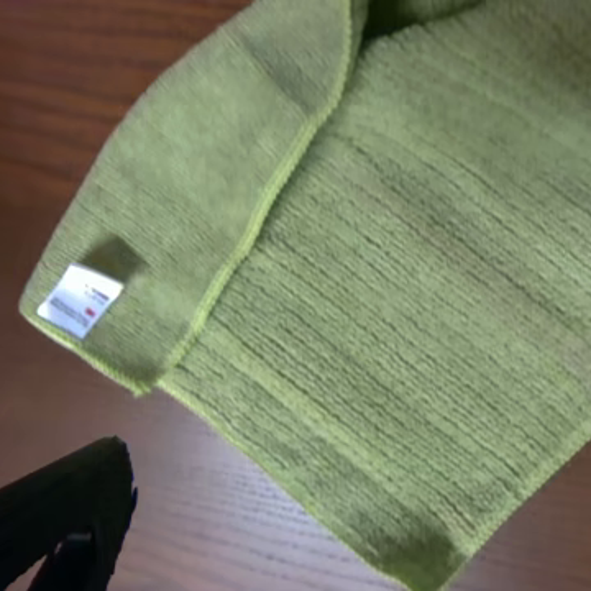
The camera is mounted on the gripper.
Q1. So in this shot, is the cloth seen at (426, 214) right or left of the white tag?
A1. right

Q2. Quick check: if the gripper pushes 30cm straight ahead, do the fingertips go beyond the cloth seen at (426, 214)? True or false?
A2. true

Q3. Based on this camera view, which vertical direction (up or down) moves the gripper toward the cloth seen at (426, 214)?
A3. up

